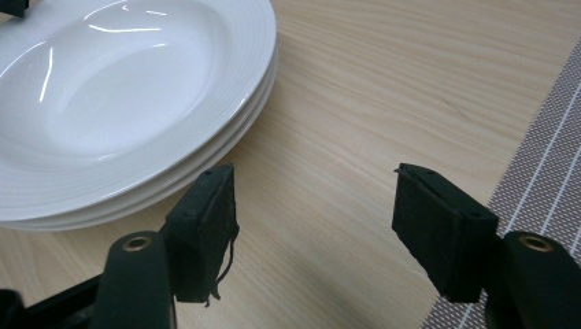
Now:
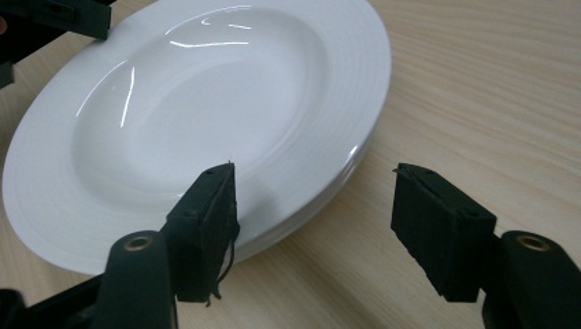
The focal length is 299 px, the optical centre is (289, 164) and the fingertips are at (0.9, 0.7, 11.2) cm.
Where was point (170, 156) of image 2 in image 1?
[93, 132]
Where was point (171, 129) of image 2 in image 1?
[95, 107]
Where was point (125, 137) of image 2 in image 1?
[44, 113]
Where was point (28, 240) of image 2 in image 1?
out of view
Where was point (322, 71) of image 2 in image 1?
[229, 51]
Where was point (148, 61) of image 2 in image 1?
[68, 42]
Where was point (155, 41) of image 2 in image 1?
[74, 24]
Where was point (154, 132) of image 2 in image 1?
[78, 110]
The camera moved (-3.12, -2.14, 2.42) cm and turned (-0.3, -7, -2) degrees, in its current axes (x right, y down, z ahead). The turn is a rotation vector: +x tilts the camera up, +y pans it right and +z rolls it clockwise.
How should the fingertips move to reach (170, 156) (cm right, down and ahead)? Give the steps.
Same point in image 1: (93, 132)
Lens distortion: small
Without the rotation = (93, 132) rotated by (0.3, 7, 2) degrees = (143, 127)
Disparity in y = 127 - 156 = -29 px
Pixels from centre = 127 - 164 = -37 px
Depth = (focal length * move down - pixels from centre * move ahead) / disparity = (299 * (-2.14) - (-37) * 2.42) / (-29) = (-639.86 - (-89.54)) / (-29) = -550.32 / (-29) = 19.0 cm
Right of the camera = (x - centre x) * depth / focal length = (170 - 289) * 19.0 / 299 = -7.6 cm
Down from the camera = (y - centre y) * depth / focal length = (156 - 164) * 19.0 / 299 = -0.5 cm
Offset = (right, down, depth) - fingertips = (-7.6, -0.5, 19.0) - (0.9, 0.7, 11.2) = (-8.5, -1.2, 7.8) cm
Is that point where the fingertips would close? no
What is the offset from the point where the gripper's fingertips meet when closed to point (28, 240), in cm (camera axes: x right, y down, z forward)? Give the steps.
Same point in image 1: out of view, so can't triangulate
Estimated depth ~ 13.7 cm
Right of the camera = (x - centre x) * depth / focal length = (28 - 289) * 13.7 / 299 = -12.0 cm
Down from the camera = (y - centre y) * depth / focal length = (240 - 164) * 13.7 / 299 = 3.5 cm
Offset = (right, down, depth) - fingertips = (-12.0, 3.5, 13.7) - (0.9, 0.7, 11.2) = (-12.9, 2.8, 2.5) cm
Is that point where the fingertips would close? no
